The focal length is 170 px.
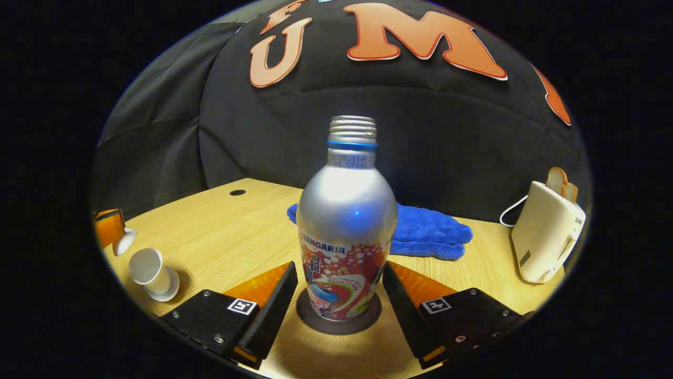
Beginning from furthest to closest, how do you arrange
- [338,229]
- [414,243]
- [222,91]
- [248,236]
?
1. [222,91]
2. [248,236]
3. [414,243]
4. [338,229]

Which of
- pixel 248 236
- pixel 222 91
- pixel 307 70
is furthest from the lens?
pixel 222 91

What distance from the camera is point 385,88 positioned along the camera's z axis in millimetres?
259

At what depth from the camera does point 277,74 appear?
34.1cm

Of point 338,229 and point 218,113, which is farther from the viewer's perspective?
point 218,113

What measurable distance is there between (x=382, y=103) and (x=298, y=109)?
213 millimetres

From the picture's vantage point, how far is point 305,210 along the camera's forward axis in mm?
82

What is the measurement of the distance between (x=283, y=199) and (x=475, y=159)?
0.457m

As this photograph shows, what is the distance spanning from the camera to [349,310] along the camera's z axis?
0.345 feet

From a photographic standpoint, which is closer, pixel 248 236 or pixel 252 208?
pixel 248 236

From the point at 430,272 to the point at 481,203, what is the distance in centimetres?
23.8

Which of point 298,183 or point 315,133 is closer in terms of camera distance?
point 315,133

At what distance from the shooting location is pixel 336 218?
0.241 ft

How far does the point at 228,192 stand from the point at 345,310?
0.513m

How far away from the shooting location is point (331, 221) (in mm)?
74

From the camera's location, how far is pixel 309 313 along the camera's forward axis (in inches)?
4.91

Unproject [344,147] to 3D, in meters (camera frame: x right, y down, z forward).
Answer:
(0.003, -0.025, 0.077)

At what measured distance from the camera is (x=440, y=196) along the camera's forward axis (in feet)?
1.037

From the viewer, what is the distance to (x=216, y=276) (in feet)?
0.511

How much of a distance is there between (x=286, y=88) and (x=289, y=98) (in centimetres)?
4.0

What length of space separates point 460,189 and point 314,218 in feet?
1.130

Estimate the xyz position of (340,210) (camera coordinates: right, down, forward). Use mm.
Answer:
(1, 8, 73)

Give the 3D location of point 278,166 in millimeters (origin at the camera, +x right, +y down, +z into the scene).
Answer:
(-185, -96, 496)
